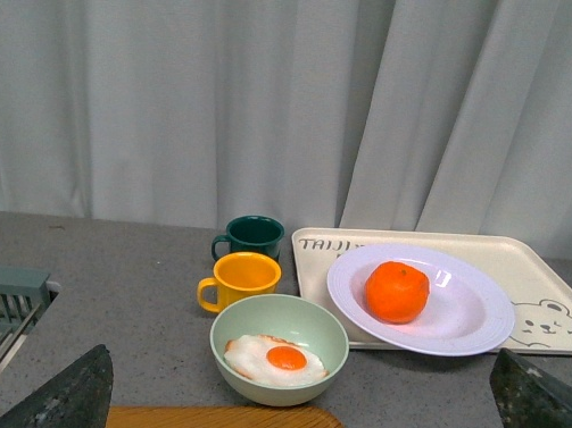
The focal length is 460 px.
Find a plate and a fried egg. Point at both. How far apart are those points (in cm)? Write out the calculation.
Plate: at (465, 318), depth ≈ 56.8 cm
Fried egg: at (271, 360), depth ≈ 45.4 cm
Offset across the image ≈ 25.0 cm
Depth offset = 56.8 − 45.4 = 11.4 cm
Straight-line distance = √(offset across the image² + depth offset²) = √(25.0² + 11.4²) = 27.5 cm
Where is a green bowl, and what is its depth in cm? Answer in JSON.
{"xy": [291, 318], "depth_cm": 49.5}
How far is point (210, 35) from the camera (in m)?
0.582
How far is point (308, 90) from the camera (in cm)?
60.3
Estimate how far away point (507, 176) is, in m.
0.673
